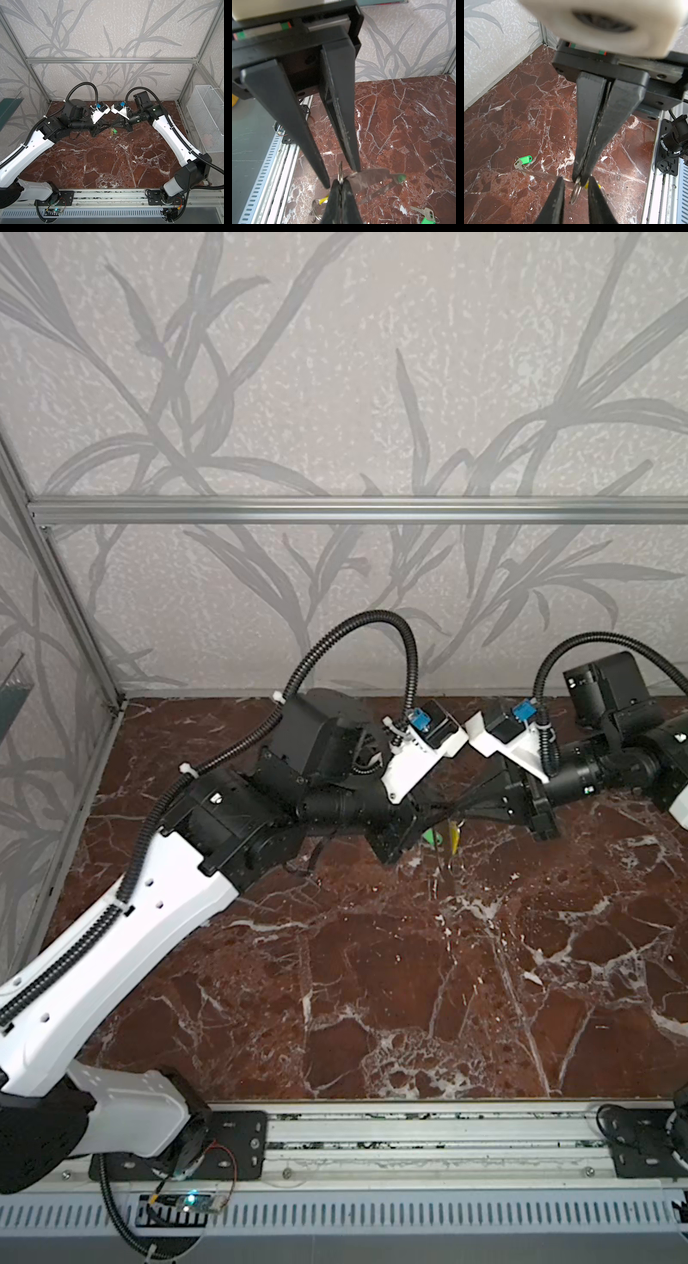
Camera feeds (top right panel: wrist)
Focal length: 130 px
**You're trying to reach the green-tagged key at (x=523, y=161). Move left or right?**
Left.

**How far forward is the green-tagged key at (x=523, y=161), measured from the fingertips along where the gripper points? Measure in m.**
About 0.244 metres.

